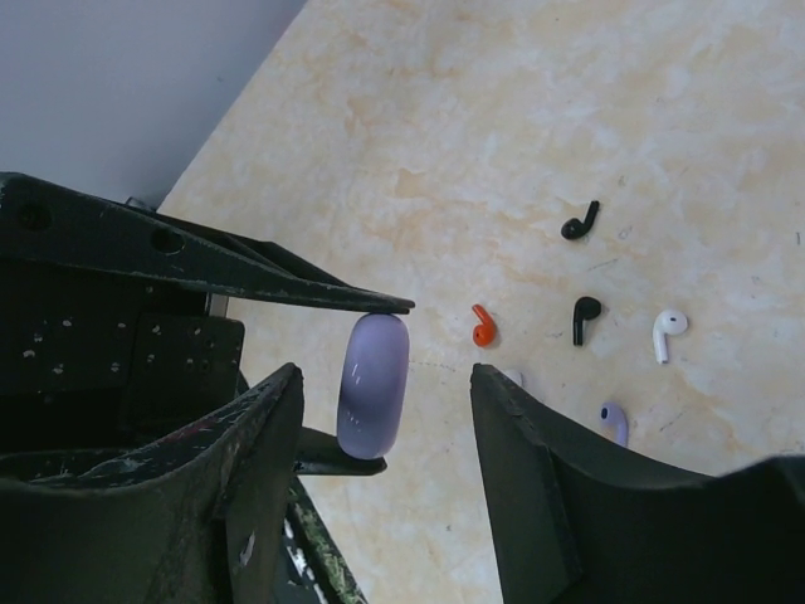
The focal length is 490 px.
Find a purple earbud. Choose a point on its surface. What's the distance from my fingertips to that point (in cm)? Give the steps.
Where the fingertips would meet: pixel (389, 373), depth ≈ 14.9 cm
Purple earbud: pixel (613, 415), depth ≈ 28.8 cm
Forward = object depth - fingertip depth = 28.8 - 14.9 = 13.9 cm
Right of the fingertips ≈ 12.7 cm
Down from the fingertips ≈ 4.4 cm
Total distance = √(forward² + right² + down²) = √(13.9² + 12.7² + 4.4²) = 19.3 cm
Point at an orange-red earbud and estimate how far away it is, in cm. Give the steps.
Pixel: (484, 332)
Edges: (483, 308), (485, 346)
Apparent size = √((485 - 483)² + (346 - 308)²) = 38 px
True size ≈ 2.8 cm
Depth = focal length · true size / apparent size = 490 · 2.8 / 38 = 36.1 cm
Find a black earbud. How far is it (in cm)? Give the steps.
Pixel: (588, 307)
Edges: (572, 334), (593, 299)
Apparent size = √((593 - 572)² + (334 - 299)²) = 41 px
True size ≈ 2.6 cm
Depth = focal length · true size / apparent size = 490 · 2.6 / 41 = 31.1 cm
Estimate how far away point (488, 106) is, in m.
0.410
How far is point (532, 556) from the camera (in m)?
0.087
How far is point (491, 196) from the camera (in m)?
0.385
